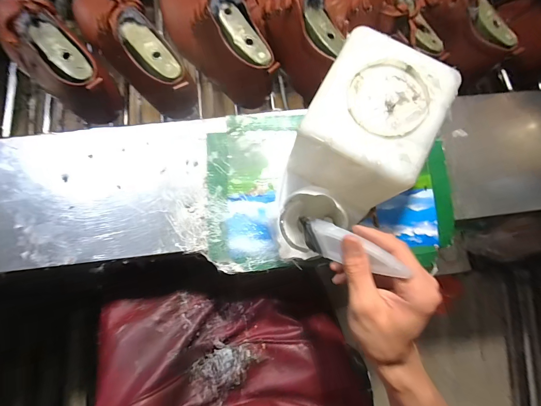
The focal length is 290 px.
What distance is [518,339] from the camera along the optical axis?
3.345 ft

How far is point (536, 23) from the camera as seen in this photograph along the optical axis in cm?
50.0

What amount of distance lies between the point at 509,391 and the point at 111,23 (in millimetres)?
1519

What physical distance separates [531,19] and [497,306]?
985 millimetres

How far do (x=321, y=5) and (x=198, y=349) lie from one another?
57.8 centimetres

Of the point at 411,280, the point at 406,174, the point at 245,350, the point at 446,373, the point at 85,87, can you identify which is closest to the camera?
the point at 411,280

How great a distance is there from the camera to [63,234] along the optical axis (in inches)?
16.65

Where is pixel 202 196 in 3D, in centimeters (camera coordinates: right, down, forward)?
(-10.2, -1.0, 43.2)

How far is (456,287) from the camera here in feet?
3.54

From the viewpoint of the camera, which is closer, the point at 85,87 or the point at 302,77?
the point at 85,87

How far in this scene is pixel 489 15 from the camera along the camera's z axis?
0.45 m

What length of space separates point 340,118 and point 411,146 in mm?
75

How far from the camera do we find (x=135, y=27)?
0.41 meters

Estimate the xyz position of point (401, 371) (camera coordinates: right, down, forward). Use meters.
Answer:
(0.126, 0.161, 0.276)

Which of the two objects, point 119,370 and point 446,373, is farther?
point 446,373

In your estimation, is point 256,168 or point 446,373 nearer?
point 256,168

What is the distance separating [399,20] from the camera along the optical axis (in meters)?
0.43

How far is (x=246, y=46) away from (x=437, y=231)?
39.6 cm

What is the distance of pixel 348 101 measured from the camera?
0.29 metres

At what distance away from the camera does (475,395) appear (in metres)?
0.99

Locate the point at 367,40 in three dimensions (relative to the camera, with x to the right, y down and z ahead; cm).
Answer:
(10.3, -17.2, 30.4)

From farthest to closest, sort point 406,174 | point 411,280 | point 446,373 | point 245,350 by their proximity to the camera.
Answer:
1. point 446,373
2. point 245,350
3. point 406,174
4. point 411,280

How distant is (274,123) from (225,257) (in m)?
0.22
